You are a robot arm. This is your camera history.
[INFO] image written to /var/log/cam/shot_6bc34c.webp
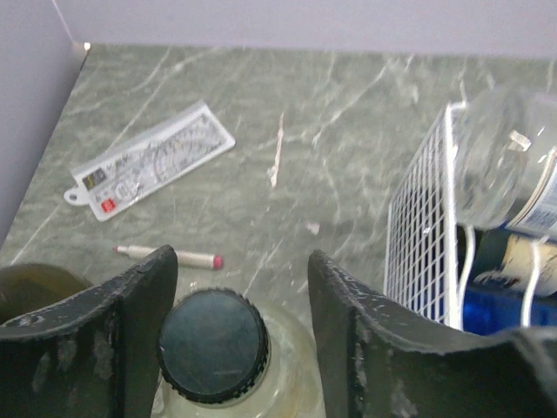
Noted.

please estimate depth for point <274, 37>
0.508 m

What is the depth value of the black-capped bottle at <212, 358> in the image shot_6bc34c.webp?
0.103 m

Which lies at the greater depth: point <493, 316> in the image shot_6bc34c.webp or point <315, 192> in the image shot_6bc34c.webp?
point <315, 192> in the image shot_6bc34c.webp

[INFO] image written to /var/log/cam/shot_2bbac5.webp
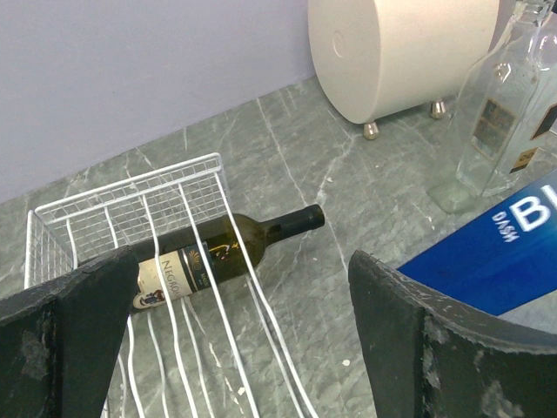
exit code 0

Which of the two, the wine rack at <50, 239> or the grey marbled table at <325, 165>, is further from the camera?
the grey marbled table

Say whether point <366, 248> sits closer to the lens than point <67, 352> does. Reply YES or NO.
NO

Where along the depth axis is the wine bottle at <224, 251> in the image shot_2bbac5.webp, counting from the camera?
0.411 m

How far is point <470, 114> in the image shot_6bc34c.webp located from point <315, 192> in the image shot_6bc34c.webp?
0.187 m

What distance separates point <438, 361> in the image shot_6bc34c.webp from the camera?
0.046 m

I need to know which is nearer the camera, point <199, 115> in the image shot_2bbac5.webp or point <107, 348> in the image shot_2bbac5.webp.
point <107, 348> in the image shot_2bbac5.webp

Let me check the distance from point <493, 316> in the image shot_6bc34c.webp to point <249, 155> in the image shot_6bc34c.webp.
0.280 m

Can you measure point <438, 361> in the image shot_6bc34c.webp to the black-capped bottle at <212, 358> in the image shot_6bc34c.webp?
0.072 m

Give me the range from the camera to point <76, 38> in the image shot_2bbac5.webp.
0.503 m

